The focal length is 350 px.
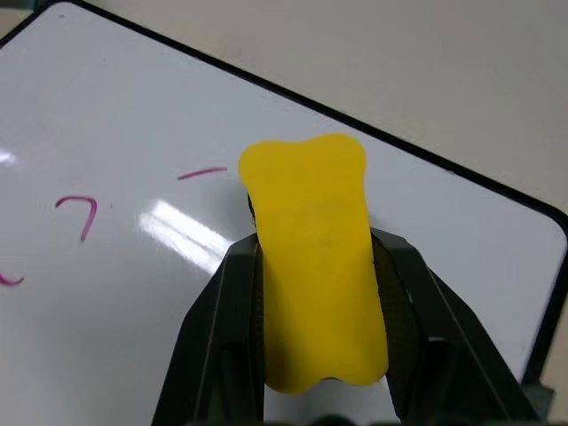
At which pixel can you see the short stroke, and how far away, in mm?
[201,172], 155 mm

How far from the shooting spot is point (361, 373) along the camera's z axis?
0.267 ft

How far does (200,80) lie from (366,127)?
0.085 m

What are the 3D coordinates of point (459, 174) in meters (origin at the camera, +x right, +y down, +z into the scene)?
(0.076, -0.016, 0.147)

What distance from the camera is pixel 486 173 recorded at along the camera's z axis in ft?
0.485

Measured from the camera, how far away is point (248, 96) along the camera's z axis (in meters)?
0.169

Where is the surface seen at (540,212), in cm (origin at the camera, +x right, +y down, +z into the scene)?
(10.4, 0.0, 13.8)

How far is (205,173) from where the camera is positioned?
0.506 ft

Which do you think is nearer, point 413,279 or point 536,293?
point 413,279

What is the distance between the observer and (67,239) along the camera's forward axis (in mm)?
148

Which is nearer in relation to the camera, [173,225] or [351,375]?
[351,375]

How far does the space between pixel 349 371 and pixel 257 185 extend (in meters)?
0.053

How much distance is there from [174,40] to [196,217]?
10.5 cm

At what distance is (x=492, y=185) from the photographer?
145 millimetres

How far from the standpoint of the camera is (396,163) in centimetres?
15.0

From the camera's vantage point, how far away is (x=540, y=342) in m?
0.119

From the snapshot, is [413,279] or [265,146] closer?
[413,279]

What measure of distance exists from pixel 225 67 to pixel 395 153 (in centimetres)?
9.5
